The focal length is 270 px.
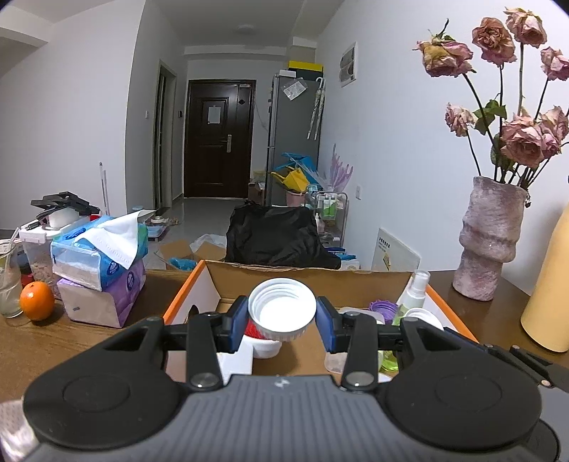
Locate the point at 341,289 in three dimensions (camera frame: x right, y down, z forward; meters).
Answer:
(0.087, 0.079, 0.390)

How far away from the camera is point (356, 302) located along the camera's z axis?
0.397 meters

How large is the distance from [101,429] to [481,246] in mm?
548

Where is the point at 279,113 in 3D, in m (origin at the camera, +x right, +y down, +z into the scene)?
(-0.046, -1.322, 2.641)

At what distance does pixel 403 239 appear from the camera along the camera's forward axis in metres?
1.203

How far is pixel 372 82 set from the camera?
1463mm

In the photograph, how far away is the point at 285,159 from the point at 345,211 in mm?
1090

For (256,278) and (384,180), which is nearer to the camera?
(256,278)

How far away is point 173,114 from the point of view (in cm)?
346.1

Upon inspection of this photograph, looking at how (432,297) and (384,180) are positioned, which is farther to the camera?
(384,180)

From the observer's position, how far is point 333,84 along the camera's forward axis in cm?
226.2

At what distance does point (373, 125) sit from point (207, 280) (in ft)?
5.031

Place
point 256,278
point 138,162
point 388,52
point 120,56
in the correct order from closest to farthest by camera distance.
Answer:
1. point 256,278
2. point 388,52
3. point 120,56
4. point 138,162

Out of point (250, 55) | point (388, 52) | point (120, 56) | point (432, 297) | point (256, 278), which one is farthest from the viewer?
point (250, 55)

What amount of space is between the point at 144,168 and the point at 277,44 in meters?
2.839

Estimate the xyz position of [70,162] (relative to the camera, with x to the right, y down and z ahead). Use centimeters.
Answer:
(-218.0, -76.1, 199.9)

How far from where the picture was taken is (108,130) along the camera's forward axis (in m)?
2.004

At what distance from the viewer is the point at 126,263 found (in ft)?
0.977

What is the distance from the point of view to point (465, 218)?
1.458 ft

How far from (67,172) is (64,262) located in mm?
2721

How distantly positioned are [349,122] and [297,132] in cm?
92.9

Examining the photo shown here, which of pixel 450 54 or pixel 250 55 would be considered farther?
pixel 250 55

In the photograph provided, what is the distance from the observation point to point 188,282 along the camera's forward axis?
0.305 metres
